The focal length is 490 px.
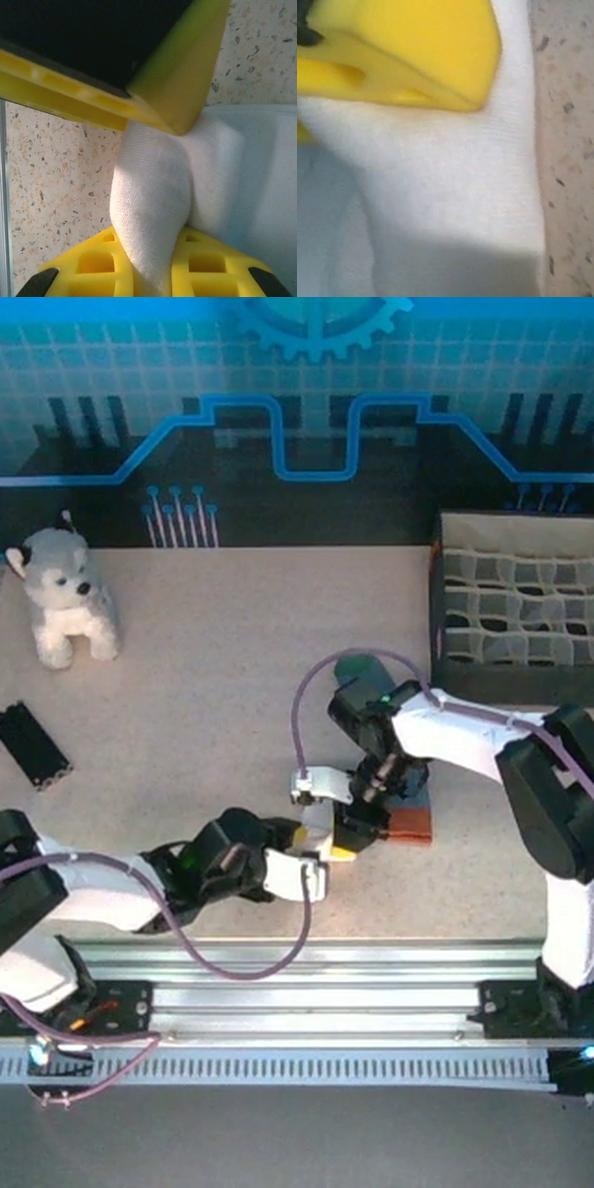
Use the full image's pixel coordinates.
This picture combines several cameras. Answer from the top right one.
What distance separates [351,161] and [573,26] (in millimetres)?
57

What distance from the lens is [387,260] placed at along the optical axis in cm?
9.3

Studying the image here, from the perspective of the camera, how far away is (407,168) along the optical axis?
0.087 meters

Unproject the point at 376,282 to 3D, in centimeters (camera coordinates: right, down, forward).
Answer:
(-1.4, 2.6, 9.6)

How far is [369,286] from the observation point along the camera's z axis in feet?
0.321

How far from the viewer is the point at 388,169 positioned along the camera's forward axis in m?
0.088

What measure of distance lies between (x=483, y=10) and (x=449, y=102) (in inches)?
0.65

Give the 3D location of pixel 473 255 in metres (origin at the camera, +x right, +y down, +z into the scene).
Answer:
(0.005, 0.019, 0.088)

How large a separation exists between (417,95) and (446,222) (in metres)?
0.024

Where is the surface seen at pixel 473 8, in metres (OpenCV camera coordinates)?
(0.005, -0.023, 0.080)

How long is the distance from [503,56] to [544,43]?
0.75 inches

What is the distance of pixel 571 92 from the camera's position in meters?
0.106

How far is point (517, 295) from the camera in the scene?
0.091 metres

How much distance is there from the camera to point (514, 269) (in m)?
0.090

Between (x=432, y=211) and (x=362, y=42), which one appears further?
(x=432, y=211)

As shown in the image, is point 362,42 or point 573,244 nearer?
point 362,42

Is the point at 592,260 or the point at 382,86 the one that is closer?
the point at 382,86

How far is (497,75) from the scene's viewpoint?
0.096 meters

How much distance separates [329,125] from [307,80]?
0.048 ft

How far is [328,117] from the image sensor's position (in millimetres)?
83
